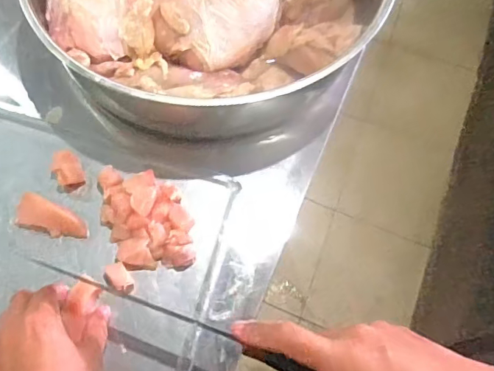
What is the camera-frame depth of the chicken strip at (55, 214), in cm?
43.6
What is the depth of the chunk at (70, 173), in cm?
46.1
